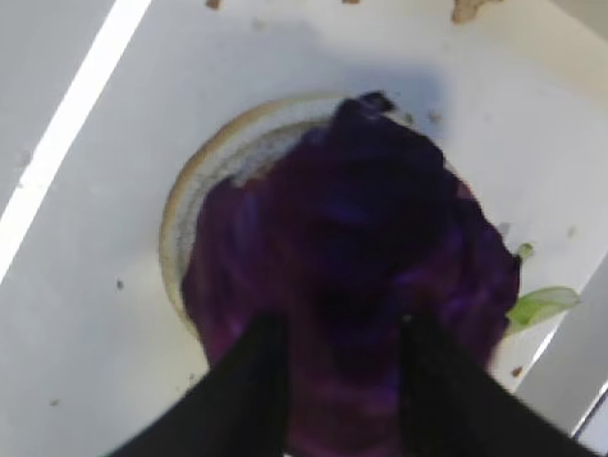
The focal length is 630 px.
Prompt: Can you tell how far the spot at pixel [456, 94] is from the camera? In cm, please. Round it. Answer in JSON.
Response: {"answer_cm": 18}

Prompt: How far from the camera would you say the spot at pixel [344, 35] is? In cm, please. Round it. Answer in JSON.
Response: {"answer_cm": 18}

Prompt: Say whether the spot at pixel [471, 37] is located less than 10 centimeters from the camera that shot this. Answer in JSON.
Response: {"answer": false}

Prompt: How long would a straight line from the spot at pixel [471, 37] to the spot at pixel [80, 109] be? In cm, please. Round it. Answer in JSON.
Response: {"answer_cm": 11}

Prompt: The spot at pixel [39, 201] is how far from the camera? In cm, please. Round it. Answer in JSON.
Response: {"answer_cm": 18}

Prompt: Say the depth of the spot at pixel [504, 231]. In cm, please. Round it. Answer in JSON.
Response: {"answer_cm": 20}

